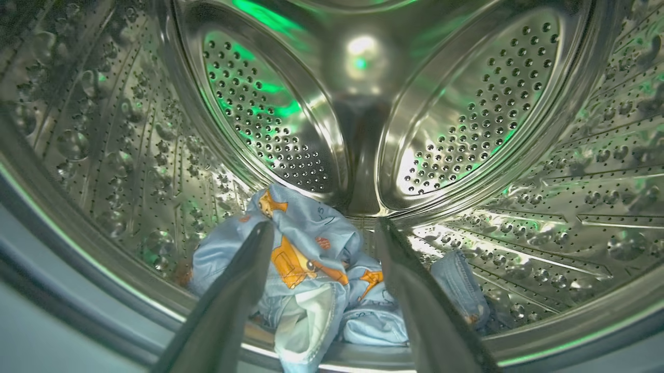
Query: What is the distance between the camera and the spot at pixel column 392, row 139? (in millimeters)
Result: 372 mm
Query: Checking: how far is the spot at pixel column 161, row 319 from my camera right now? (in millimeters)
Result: 167 mm
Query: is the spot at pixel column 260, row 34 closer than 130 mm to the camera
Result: No
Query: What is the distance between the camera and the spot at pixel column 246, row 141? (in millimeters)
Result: 407 mm
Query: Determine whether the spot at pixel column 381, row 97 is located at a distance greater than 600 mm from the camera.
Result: No
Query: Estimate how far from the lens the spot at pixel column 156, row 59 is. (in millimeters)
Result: 295 mm
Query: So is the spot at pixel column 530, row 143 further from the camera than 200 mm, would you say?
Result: Yes
